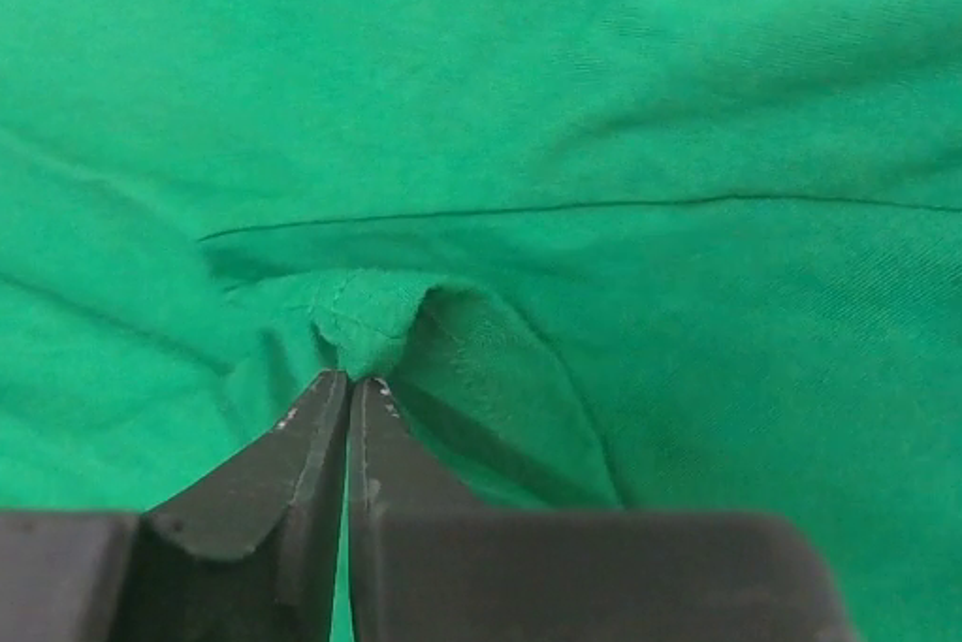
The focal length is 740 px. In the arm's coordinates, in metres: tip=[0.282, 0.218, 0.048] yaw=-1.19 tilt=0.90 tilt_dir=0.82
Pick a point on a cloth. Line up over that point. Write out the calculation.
Cloth: pixel (597, 159)
Where the gripper would land: (392, 381)
Gap right in the image: about 0.043 m
Gap up in the image: about 0.048 m
Image right, in the arm's axes = (cos(yaw), sin(yaw)) = (cos(-1.19), sin(-1.19)) = (0.372, -0.928)
Image up, in the arm's axes = (-sin(yaw), cos(yaw)) = (0.928, 0.372)
Move = gap right * image right + gap up * image up = 0.043 * (0.372, -0.928) + 0.048 * (0.928, 0.372) = (0.061, -0.022) m
New position = tip + move = (0.282, 0.218) + (0.061, -0.022) = (0.343, 0.196) m
Distance to move = sqrt(0.061^2 + (-0.022)^2) = 0.065 m
Already lined up (within 0.02 m)? 0.065 >= 0.02, so no
